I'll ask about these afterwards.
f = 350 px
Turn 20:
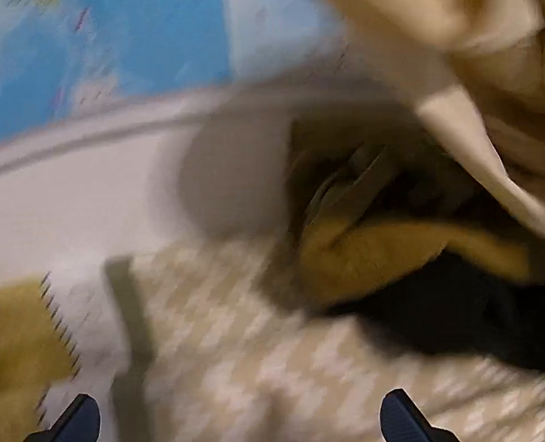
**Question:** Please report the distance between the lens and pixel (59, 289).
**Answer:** 8in

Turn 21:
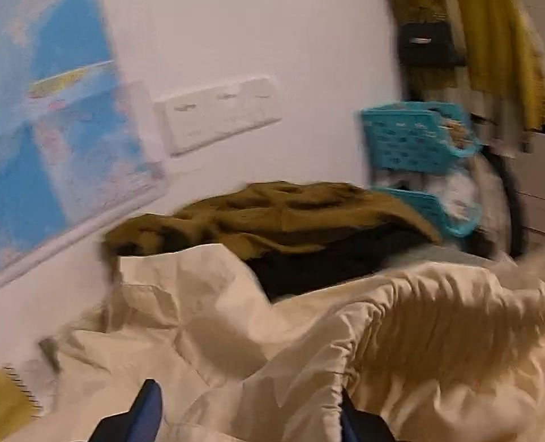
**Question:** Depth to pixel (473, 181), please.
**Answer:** 34in

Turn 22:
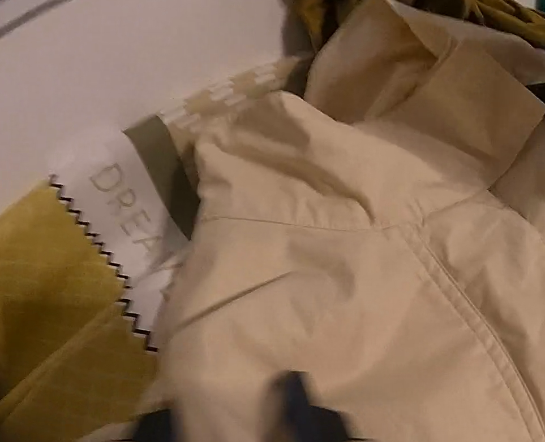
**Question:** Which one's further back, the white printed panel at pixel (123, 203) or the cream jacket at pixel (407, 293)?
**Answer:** the white printed panel

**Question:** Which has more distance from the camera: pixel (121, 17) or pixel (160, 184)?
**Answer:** pixel (160, 184)

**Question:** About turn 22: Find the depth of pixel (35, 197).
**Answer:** 7in

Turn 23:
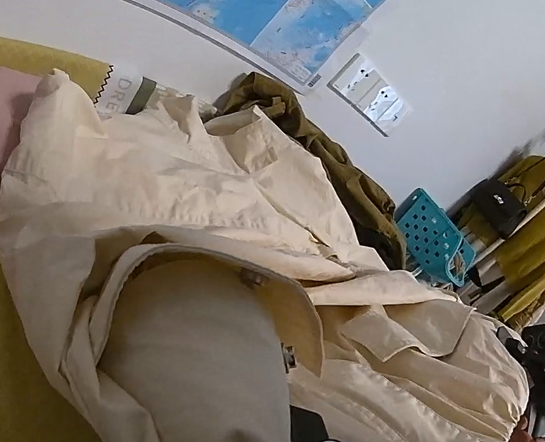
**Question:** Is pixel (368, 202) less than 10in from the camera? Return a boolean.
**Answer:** false

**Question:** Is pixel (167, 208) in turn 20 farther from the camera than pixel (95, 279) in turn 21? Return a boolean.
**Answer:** false

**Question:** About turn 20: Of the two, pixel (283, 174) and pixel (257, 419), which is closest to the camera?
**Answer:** pixel (257, 419)

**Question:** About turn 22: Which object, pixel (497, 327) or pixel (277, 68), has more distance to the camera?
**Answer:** pixel (277, 68)

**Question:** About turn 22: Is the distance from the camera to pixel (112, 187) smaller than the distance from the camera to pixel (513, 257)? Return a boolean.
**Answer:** false

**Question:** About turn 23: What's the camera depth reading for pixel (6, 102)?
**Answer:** 8in

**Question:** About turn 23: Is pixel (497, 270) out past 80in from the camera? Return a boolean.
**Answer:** false

